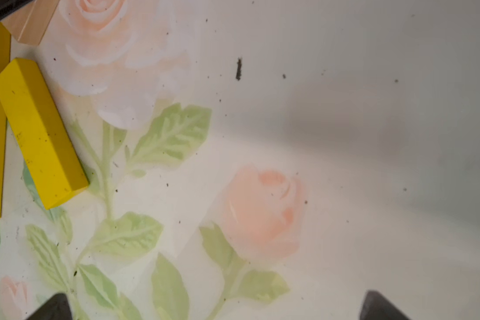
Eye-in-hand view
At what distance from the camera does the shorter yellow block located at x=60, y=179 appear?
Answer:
Roughly 190 mm from the viewpoint.
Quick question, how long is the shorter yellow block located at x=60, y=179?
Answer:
Maybe 94 mm.
